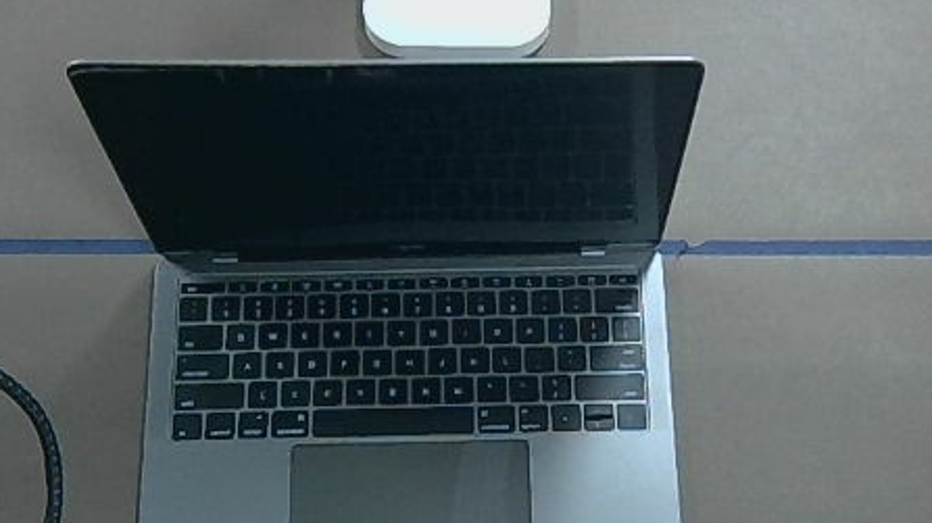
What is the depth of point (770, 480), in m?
0.85
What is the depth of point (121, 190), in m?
0.89
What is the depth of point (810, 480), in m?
0.85
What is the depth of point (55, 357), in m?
0.87
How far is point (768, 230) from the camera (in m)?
0.90
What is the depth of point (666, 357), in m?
0.86
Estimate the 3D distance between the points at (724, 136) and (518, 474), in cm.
26.8
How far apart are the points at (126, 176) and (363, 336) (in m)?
0.18
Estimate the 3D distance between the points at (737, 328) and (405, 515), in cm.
23.2
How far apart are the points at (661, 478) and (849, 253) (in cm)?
19.2
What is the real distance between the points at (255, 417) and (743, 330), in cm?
29.7
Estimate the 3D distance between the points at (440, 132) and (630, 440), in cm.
22.9
